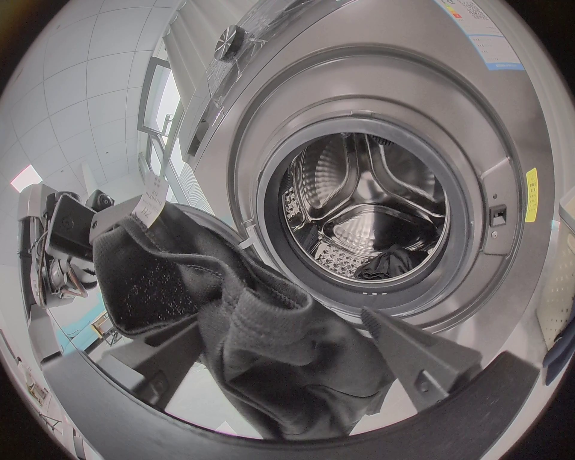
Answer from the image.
[request] From this vantage point, how far off is the point at x=429, y=247?
[reply] 36.1 cm
[request] Compare the point at x=162, y=134 with the point at x=278, y=227: which one is closer to the camera?
[reply] the point at x=278, y=227
[request] The point at x=367, y=196 and the point at x=220, y=194: distance?
[reply] 39.4 cm
[request] Depth of the point at x=367, y=196 from the viewer?
[reply] 42.0 cm
[request] Distance from the point at x=429, y=247 to the point at x=162, y=134?
[reply] 316.1 cm
